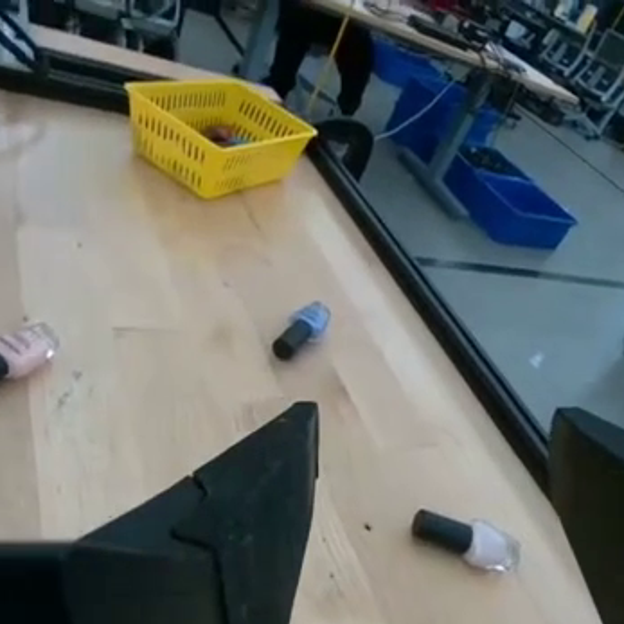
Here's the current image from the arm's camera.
As a shutter curtain closes across the frame starting from the right, which is hidden last, the small nail polish bottle at (17, 351) or the black cap at (436, 529)?
=> the small nail polish bottle
If the black cap at (436, 529) tows the small nail polish bottle at (17, 351) behind it, which way is the pair heading in the image, right or left?
=> right
